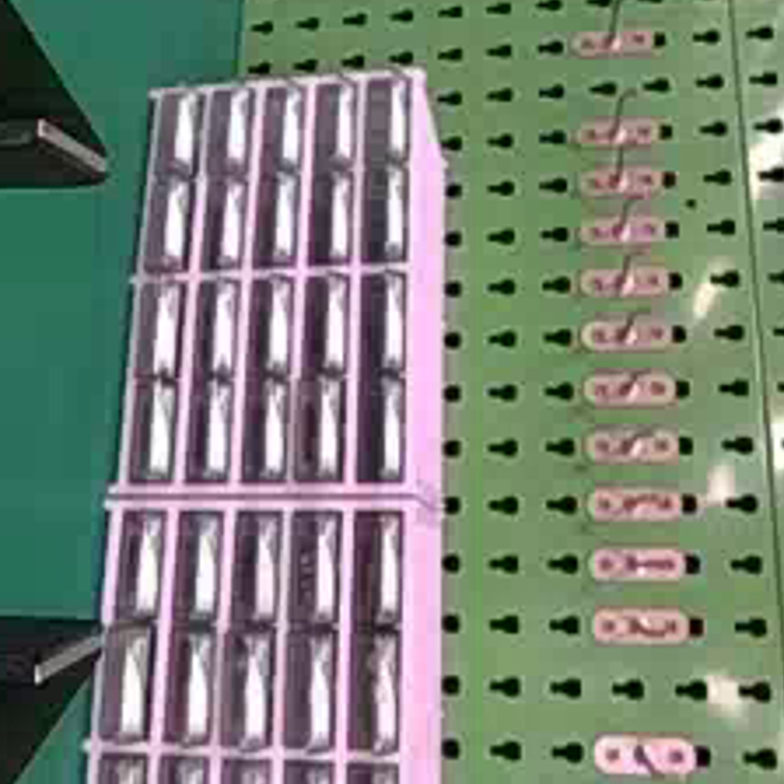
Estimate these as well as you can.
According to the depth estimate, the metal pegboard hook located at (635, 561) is 24.9 in from the camera.
